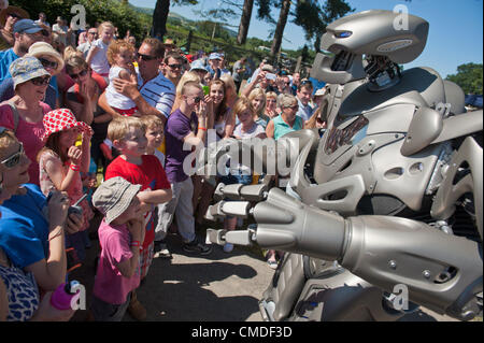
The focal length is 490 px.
distance from camera to the bottle of water at (63,296)?
A: 4.57 m
B: 8.73 m
C: 2.39 m
-> C
Tell me the distance from the viewpoint to the silver robot at (372,187).
A: 3.31 m
B: 2.34 m
-> B
What's the z-distance of the sun hat at (61,123) from the camera?
A: 3.30 m
B: 6.54 m
-> A
